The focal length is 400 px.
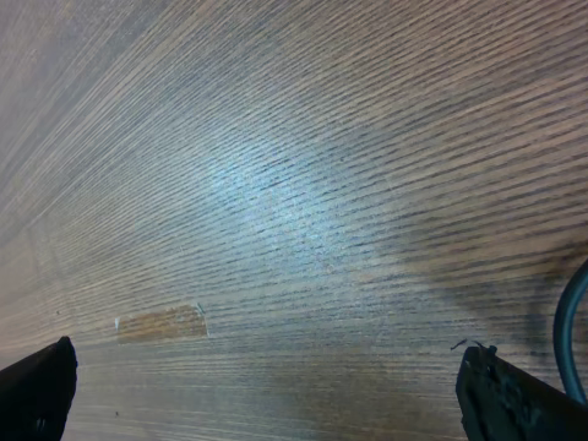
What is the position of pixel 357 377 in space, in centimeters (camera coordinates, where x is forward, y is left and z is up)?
(15.4, -2.4, -6.0)

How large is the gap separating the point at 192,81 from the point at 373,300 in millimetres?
128

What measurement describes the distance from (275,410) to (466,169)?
132mm

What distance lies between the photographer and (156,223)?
21.3 centimetres

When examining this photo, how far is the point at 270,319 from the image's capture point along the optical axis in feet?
0.574

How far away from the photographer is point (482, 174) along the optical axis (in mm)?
122

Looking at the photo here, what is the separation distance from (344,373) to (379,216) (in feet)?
0.209

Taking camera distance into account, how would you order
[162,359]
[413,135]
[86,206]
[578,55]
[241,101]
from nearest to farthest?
[578,55], [413,135], [241,101], [162,359], [86,206]

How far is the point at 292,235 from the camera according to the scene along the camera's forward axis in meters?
0.163

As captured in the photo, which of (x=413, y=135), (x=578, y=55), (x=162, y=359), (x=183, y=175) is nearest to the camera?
(x=578, y=55)

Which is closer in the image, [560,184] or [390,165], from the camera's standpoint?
[560,184]

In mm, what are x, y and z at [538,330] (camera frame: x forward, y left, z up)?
(118, -70, -32)

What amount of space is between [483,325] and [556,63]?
7.7cm

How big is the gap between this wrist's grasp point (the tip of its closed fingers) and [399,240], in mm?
67

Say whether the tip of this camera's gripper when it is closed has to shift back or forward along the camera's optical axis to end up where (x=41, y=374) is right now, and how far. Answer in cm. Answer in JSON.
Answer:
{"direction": "back", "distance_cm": 1.8}

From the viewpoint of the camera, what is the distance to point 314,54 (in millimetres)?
148

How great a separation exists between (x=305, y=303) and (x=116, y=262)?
0.139 metres

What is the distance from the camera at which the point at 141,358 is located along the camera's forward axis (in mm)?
237

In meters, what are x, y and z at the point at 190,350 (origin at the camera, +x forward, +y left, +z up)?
(0.209, 0.055, -0.070)

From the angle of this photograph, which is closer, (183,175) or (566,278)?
(566,278)

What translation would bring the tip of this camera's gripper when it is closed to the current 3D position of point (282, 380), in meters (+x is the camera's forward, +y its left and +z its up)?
(0.081, -0.001, -0.036)

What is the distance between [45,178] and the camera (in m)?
0.284

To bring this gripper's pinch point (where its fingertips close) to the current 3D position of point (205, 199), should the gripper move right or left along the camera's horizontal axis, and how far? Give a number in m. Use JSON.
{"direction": "left", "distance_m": 0.037}

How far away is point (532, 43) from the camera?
111mm

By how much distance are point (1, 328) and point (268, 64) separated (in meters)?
0.395

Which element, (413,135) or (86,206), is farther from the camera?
(86,206)

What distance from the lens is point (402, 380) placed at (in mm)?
144
